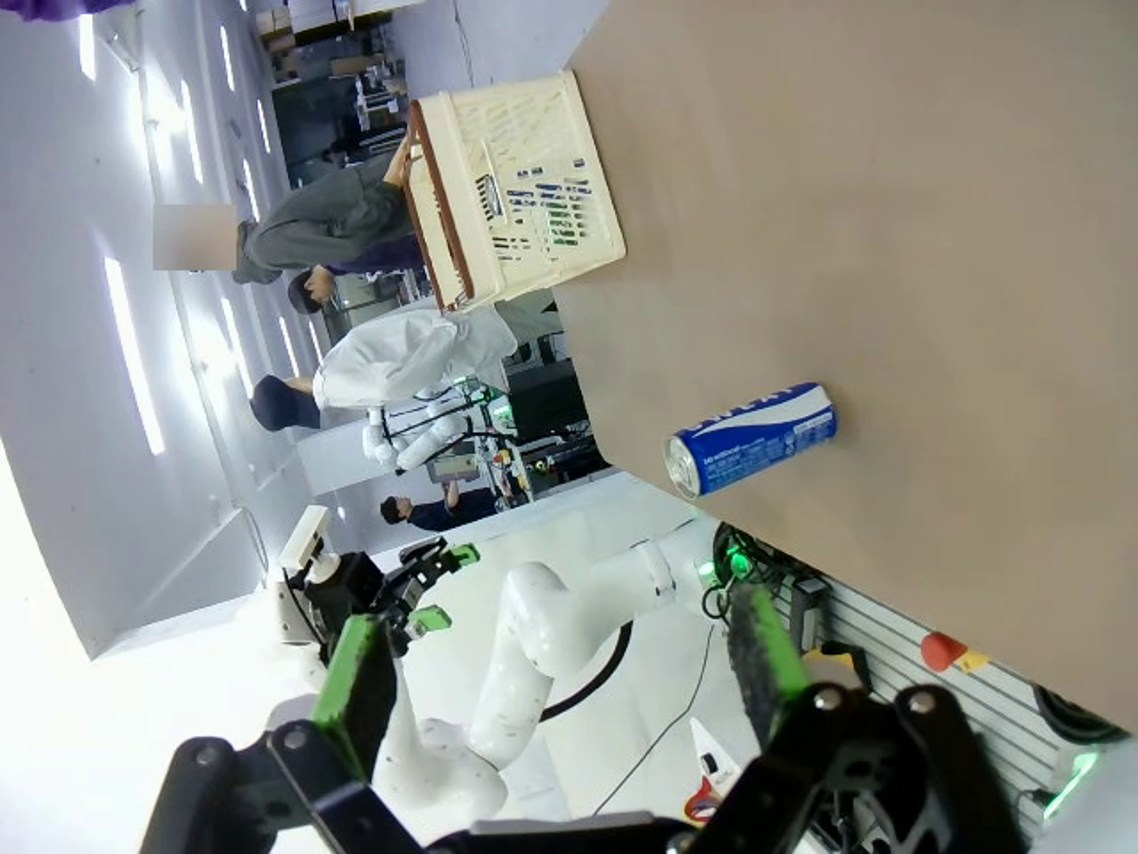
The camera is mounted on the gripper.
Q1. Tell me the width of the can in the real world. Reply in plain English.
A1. The estimated width of the can is 2.0 inches.

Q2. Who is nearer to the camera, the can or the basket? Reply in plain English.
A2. Looking at the can and the basket, the camera sits closer to the can.

